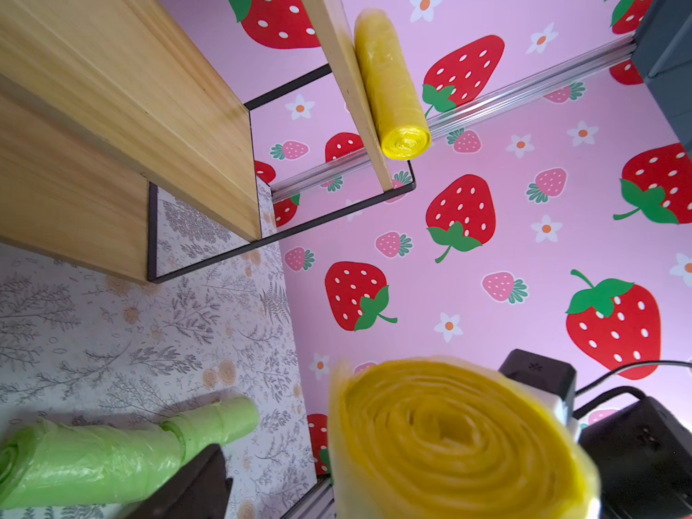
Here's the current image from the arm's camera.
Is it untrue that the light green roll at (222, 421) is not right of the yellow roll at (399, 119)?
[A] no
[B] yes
[A]
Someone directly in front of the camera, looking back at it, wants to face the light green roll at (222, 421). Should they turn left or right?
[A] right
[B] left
[A]
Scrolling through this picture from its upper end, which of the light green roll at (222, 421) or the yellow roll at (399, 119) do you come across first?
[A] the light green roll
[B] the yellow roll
[B]
